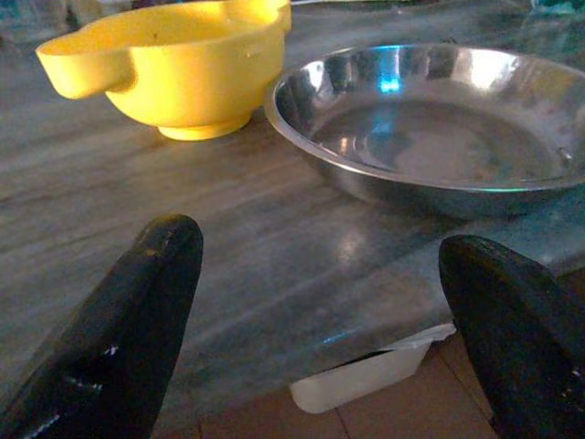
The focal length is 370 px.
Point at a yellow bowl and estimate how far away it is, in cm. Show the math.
Position in the image: (178, 74)
Edge pixels: (52, 85), (283, 62)
Size in the image = sqrt((283 - 52)^2 + (85 - 62)^2) = 232 px
True size: about 10.9 cm
Depth = focal length * true size / size in the image = 370 * 10.9 / 232 = 17.4 cm
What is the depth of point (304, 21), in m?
0.425
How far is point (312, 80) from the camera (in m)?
0.205
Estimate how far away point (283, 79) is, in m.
0.192
